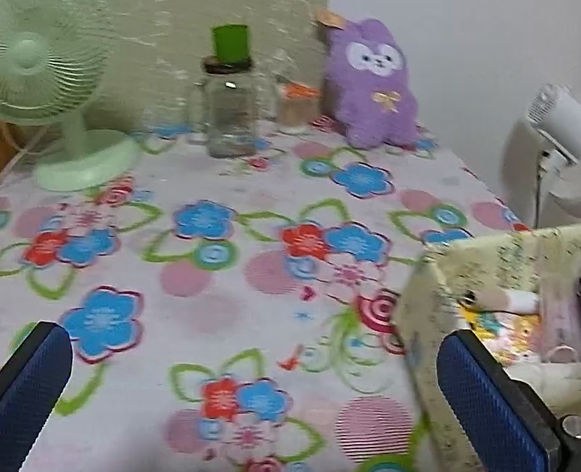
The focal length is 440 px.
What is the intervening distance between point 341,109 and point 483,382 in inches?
24.39

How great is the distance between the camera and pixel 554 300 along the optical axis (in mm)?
311

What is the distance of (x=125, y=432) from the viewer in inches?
11.39

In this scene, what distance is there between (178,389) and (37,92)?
1.215 feet

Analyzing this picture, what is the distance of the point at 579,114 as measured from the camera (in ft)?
2.268

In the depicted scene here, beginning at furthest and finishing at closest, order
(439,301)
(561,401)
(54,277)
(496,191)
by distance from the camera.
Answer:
(496,191) → (54,277) → (439,301) → (561,401)

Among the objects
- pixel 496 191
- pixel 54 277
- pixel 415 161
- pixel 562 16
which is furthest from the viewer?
pixel 496 191

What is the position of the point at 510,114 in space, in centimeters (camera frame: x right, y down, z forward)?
(49.2, -25.7, 86.4)

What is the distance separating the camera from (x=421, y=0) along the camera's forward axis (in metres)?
0.682

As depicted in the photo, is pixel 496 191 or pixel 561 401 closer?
pixel 561 401

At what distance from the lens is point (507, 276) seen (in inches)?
13.46

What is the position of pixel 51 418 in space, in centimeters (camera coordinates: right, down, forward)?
(-18.2, 14.8, 28.9)

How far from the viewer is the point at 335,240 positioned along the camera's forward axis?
48.1cm

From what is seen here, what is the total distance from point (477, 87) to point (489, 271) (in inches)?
24.41

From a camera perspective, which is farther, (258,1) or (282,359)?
(258,1)

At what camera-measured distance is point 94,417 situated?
0.973 ft

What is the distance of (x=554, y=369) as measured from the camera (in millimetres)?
245

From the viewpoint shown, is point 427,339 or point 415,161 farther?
point 415,161

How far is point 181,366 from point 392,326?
0.185 m

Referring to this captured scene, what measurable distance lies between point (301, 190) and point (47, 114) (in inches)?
13.27

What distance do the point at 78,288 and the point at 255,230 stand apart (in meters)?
0.204

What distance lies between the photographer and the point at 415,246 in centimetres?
47.4

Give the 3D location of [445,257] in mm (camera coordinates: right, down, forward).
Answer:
(116, 17, 317)
